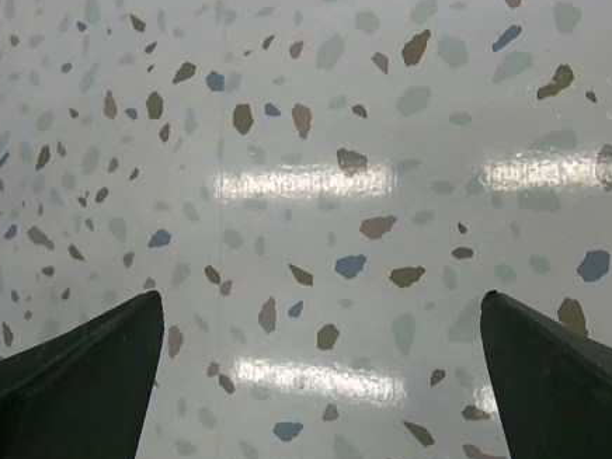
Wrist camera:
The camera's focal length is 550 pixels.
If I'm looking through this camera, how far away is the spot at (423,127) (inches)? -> ~11.3 inches
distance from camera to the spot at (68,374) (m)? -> ~0.096 meters
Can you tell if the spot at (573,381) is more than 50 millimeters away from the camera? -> Yes
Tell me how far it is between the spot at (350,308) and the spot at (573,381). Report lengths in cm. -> ~21.0 centimeters
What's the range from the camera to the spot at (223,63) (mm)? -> ~345 millimeters
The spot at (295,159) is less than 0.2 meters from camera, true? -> No
